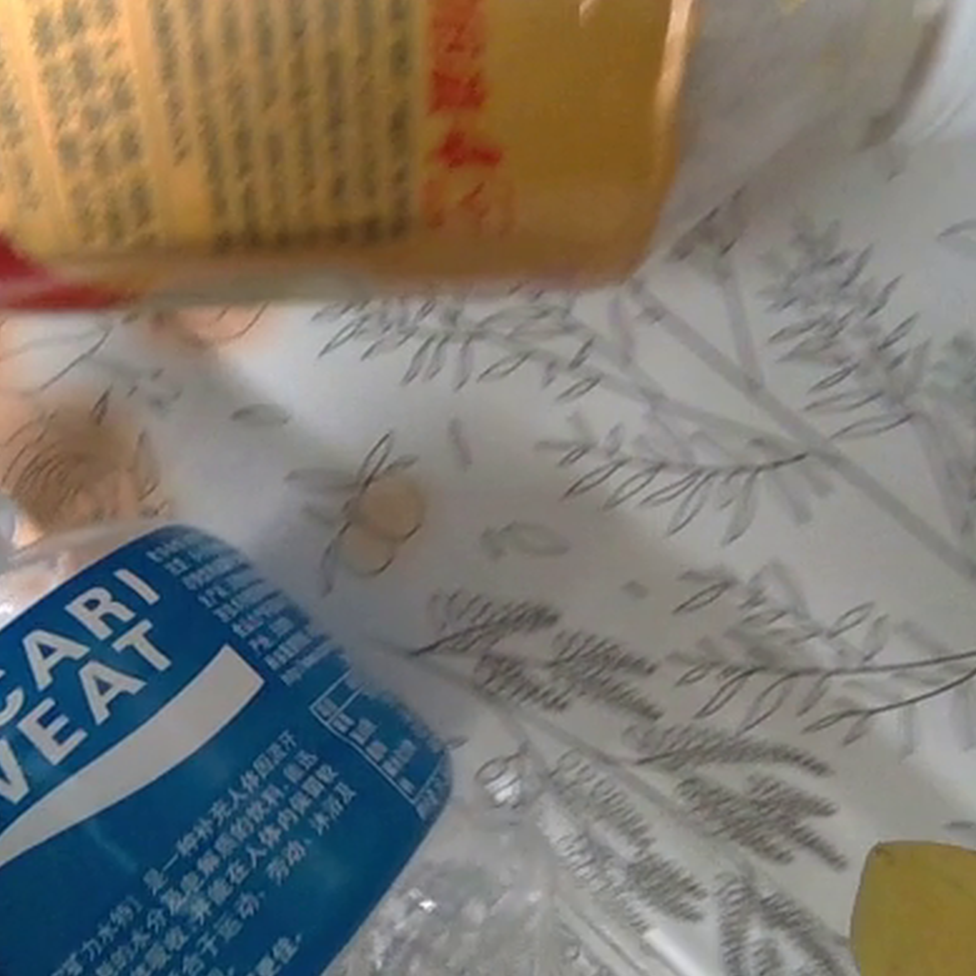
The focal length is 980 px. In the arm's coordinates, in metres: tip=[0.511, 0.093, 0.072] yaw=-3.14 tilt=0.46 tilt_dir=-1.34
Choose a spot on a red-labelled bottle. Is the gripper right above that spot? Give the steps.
Red-labelled bottle: at (186, 99)
Going straight down, the gripper lands at: (378, 897)
Offset right in the picture ≈ -0.017 m
Offset up in the picture ≈ 0.076 m
Picture right, in the arm's axes = (cos(yaw), sin(yaw)) = (cos(-3.14), sin(-3.14)) = (-1.000, -0.002)
Picture up, in the arm's axes = (-sin(yaw), cos(yaw)) = (0.002, -1.000)
Move = offset right × picture right + offset up × picture up = -0.017 × (-1.000, -0.002) + 0.076 × (0.002, -1.000) = (0.017, -0.076) m
Goal = tip + move = (0.511, 0.093) + (0.017, -0.076) = (0.528, 0.017) m
Distance to move = √(0.017² + (-0.076)²) = 0.078 m
Lined up (within 0.02 m)? 0.078 ≥ 0.02, so no
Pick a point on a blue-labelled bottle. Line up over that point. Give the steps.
Blue-labelled bottle: at (131, 801)
Going straight down, the gripper lands at: (378, 897)
Offset right in the picture ≈ -0.022 m
Offset up in the picture ≈ 0.010 m
Picture right, in the arm's axes = (cos(yaw), sin(yaw)) = (cos(-3.14), sin(-3.14)) = (-1.000, -0.002)
Picture up, in the arm's axes = (-sin(yaw), cos(yaw)) = (0.002, -1.000)
Move = offset right × picture right + offset up × picture up = -0.022 × (-1.000, -0.002) + 0.010 × (0.002, -1.000) = (0.022, -0.010) m
Goal = tip + move = (0.511, 0.093) + (0.022, -0.010) = (0.533, 0.083) m
Distance to move = √(0.022² + (-0.010)²) = 0.024 m
Lined up already (within 0.02 m)? 0.024 ≥ 0.02, so no
